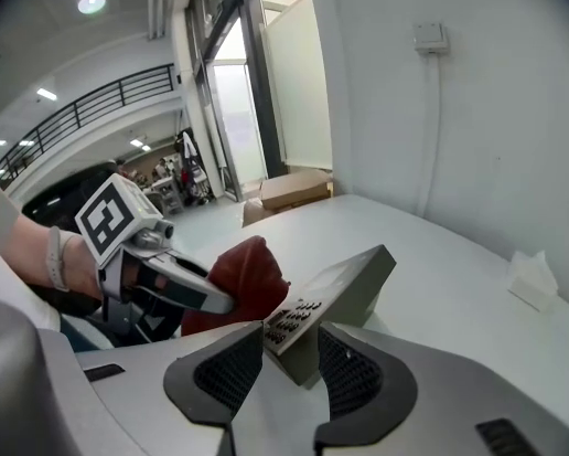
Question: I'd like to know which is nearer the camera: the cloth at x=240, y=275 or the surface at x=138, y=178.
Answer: The cloth at x=240, y=275

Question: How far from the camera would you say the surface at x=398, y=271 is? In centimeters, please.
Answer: 28.2 cm

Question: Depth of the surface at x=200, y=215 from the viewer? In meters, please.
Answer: 2.957 m

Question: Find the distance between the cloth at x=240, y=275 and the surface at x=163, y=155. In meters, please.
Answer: 4.738 m

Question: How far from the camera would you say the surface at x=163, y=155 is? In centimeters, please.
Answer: 342.8 cm

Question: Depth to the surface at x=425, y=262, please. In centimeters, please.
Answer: 28.0 cm

